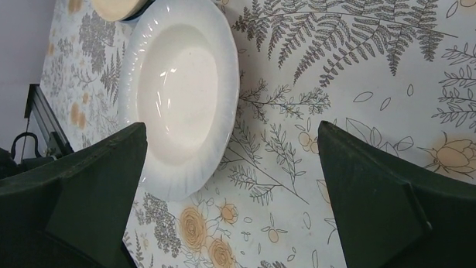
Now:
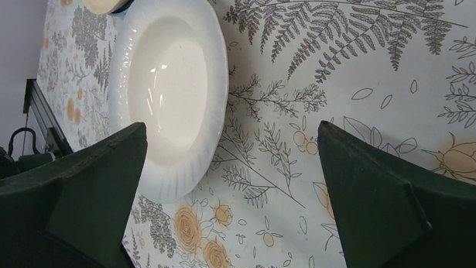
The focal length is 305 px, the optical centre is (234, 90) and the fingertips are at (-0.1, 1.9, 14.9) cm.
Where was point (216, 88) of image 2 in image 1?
[227, 90]
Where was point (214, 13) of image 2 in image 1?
[226, 22]
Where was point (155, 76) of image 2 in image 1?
[164, 80]
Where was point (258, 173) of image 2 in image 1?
[263, 173]
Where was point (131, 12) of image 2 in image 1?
[143, 19]
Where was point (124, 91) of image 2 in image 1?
[134, 94]
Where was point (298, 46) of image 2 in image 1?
[303, 53]
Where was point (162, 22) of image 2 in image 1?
[173, 29]
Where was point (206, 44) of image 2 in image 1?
[217, 50]
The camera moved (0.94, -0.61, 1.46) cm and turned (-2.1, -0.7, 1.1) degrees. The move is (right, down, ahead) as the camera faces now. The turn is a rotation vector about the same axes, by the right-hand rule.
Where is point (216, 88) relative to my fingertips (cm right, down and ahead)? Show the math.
Same point in image 1: (227, 90)
Lens distortion: small
With the camera's turn undone = (227, 90) rotated by (2.1, 0.7, -1.1) degrees = (231, 79)
Shift in x = 231 − 216 = 15 px
Pixels from centre = 231 − 234 = -3 px
Depth = (focal length × move right − pixels from centre × move ahead) ÷ shift = (305 × 0.94 − (-3) × 1.46) ÷ 15 = (286.7 − (-4.38)) ÷ 15 = 291.08 ÷ 15 = 19.4 cm
Right of the camera = (x − centre x) × depth ÷ focal length = (216 − 234) × 19.4 ÷ 305 = -1.1 cm
Down from the camera = (y − centre y) × depth ÷ focal length = (88 − 90) × 19.4 ÷ 305 = -0.1 cm
From the fingertips = (right, down, depth) − fingertips = (-1.1, -0.1, 19.4) − (-0.1, 1.9, 14.9) = (-1.0, -2.0, 4.5) cm
Between the fingers? no
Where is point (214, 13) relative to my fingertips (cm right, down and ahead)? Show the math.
Same point in image 1: (226, 22)
Lens distortion: small
With the camera's turn undone = (226, 22) rotated by (2.1, 0.7, -1.1) degrees = (228, 10)
Shift in x = 228 − 214 = 14 px
Pixels from centre = 228 − 234 = -6 px
Depth = (focal length × move right − pixels from centre × move ahead) ÷ shift = (305 × 0.94 − (-6) × 1.46) ÷ 14 = (286.7 − (-8.76)) ÷ 14 = 295.46 ÷ 14 = 21.1 cm
Right of the camera = (x − centre x) × depth ÷ focal length = (214 − 234) × 21.1 ÷ 305 = -1.4 cm
Down from the camera = (y − centre y) × depth ÷ focal length = (13 − 90) × 21.1 ÷ 305 = -5.3 cm
From the fingertips = (right, down, depth) − fingertips = (-1.4, -5.3, 21.1) − (-0.1, 1.9, 14.9) = (-1.3, -7.2, 6.2) cm
Between the fingers? no
